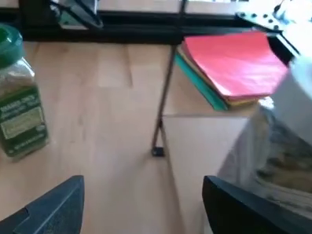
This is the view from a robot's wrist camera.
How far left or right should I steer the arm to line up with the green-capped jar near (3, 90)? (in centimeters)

9.4 cm left.

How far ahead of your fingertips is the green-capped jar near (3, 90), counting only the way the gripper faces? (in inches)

3.4 in.

